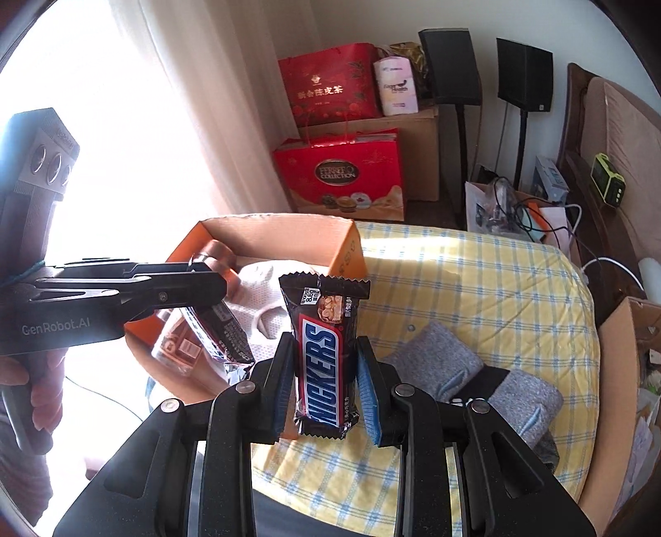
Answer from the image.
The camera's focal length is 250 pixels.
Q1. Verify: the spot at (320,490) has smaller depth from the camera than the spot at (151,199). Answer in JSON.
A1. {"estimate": true}

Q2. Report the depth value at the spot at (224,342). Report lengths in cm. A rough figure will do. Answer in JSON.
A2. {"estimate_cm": 13}

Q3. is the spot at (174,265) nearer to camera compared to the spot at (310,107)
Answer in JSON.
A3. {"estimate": true}

